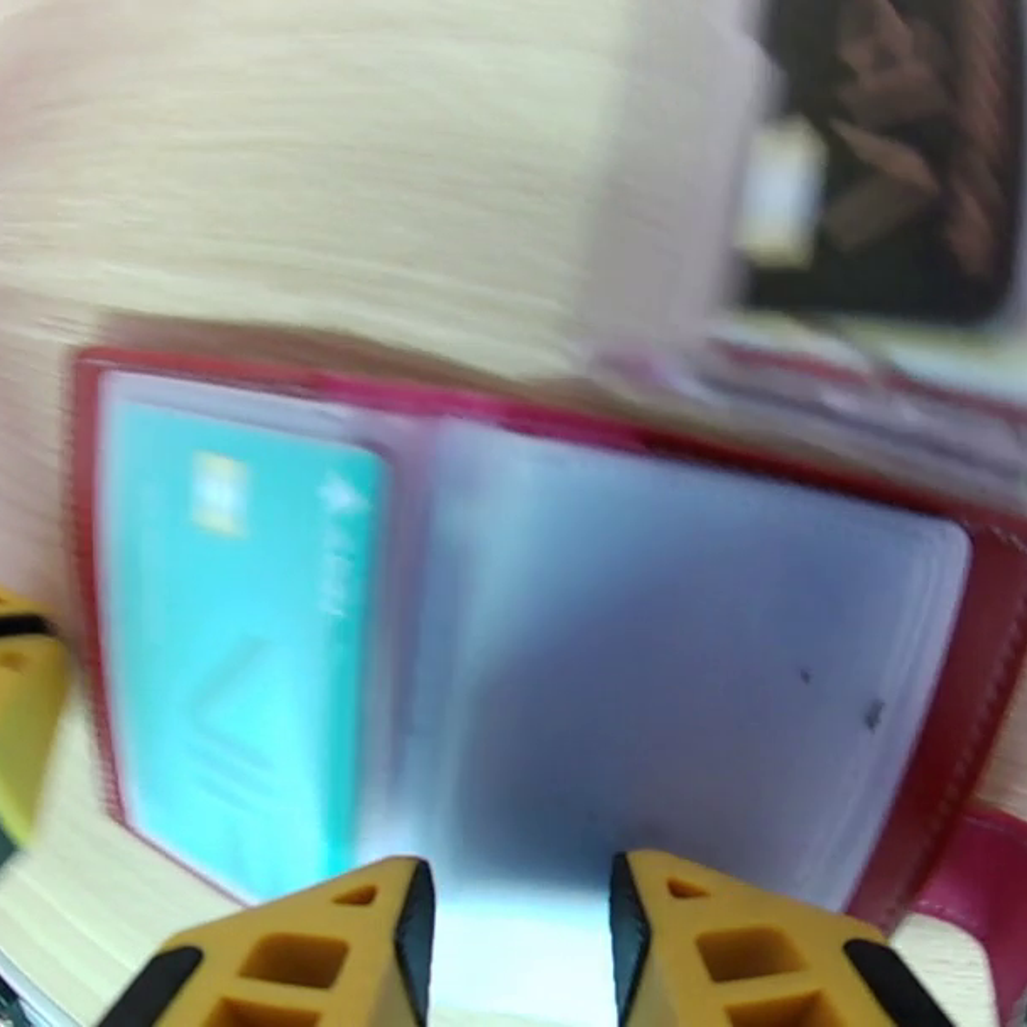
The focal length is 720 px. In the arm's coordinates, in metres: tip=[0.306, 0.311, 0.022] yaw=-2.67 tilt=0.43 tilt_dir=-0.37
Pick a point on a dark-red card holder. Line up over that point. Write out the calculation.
Dark-red card holder: at (997, 644)
Where the gripper would land: (536, 867)
Offset right in the image ≈ 0.061 m
Offset up in the image ≈ 0.036 m
Image right, in the arm's axes = (cos(yaw), sin(yaw)) = (cos(-2.67), sin(-2.67)) = (-0.891, -0.454)
Image up, in the arm's axes = (-sin(yaw), cos(yaw)) = (0.454, -0.891)
Move = offset right · image right + offset up · image up = 0.061 · (-0.891, -0.454) + 0.036 · (0.454, -0.891) = (-0.038, -0.060) m
Target = tip + move = (0.306, 0.311) + (-0.038, -0.060) = (0.268, 0.251) m
Distance to move = √((-0.038)² + (-0.060)²) = 0.071 m
Lined up to begin with (within 0.02 m)? 0.071 ≥ 0.02, so no
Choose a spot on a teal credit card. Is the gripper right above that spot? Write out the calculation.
Teal credit card: at (235, 659)
Where the gripper would land: (536, 867)
Offset right in the image ≈ -0.046 m
Offset up in the image ≈ 0.028 m
Image right, in the arm's axes = (cos(yaw), sin(yaw)) = (cos(-2.67), sin(-2.67)) = (-0.891, -0.454)
Image up, in the arm's axes = (-sin(yaw), cos(yaw)) = (0.454, -0.891)
Move = offset right · image right + offset up · image up = -0.046 · (-0.891, -0.454) + 0.028 · (0.454, -0.891) = (0.054, -0.004) m
Target = tip + move = (0.306, 0.311) + (0.054, -0.004) = (0.360, 0.307) m
Distance to move = √(0.054² + (-0.004)²) = 0.054 m
Lined up (within 0.02 m)? 0.054 ≥ 0.02, so no
